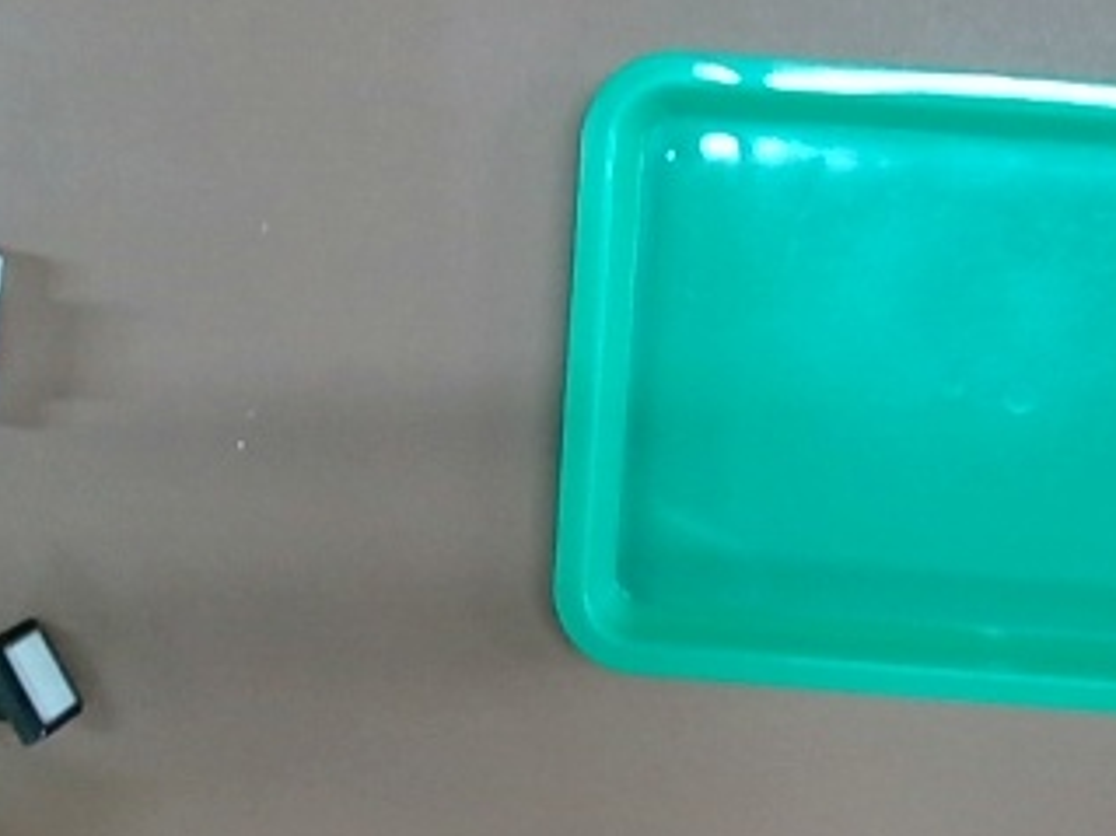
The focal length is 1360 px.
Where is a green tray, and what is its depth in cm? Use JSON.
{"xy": [967, 376], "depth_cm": 58.8}
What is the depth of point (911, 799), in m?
0.617
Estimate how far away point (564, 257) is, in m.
0.587
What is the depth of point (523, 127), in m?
0.580
